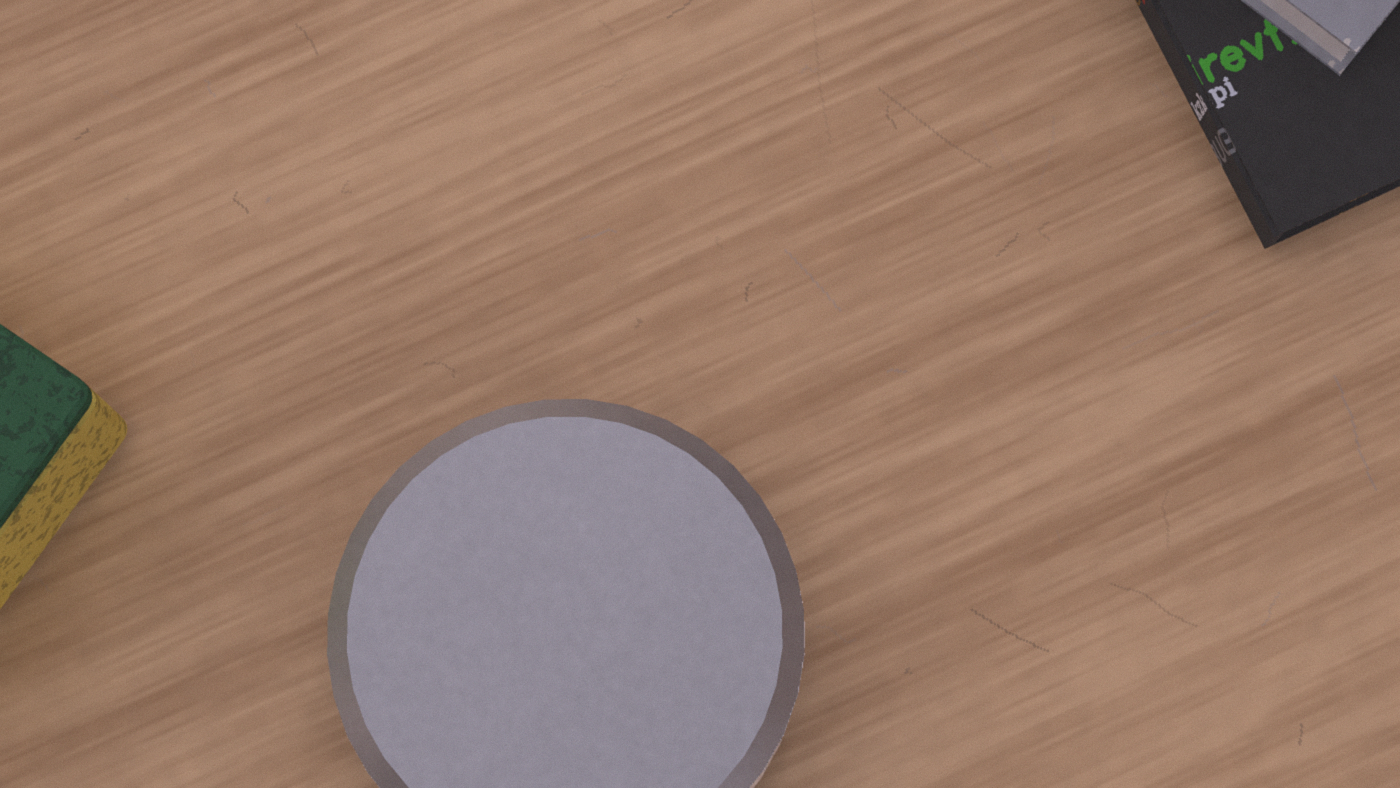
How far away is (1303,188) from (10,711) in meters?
0.263

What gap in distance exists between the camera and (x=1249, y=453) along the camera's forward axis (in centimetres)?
55.0

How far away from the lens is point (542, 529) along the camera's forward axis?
512 mm

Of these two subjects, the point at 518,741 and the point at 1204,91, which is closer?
the point at 518,741

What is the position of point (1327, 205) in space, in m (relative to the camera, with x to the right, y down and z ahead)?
(0.119, -0.036, 0.549)

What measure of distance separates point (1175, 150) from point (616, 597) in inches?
5.73

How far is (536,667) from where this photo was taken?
50.7cm

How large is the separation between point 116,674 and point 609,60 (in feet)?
0.497

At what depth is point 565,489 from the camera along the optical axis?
20.22 inches

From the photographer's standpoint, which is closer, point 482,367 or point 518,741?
point 518,741

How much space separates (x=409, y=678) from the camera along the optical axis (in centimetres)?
50.7

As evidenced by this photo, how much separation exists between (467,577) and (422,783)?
0.037 metres

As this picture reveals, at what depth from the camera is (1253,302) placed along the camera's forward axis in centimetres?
55.6

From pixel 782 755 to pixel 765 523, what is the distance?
5.1 cm

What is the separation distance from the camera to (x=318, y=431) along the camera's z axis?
55.1 centimetres

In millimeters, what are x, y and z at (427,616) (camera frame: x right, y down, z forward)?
(-48, 39, 509)

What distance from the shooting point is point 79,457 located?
0.530 meters

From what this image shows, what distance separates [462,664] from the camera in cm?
50.8

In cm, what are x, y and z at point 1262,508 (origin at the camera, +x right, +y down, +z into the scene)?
(10.7, 2.2, 54.8)

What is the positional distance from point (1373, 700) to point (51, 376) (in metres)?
0.251
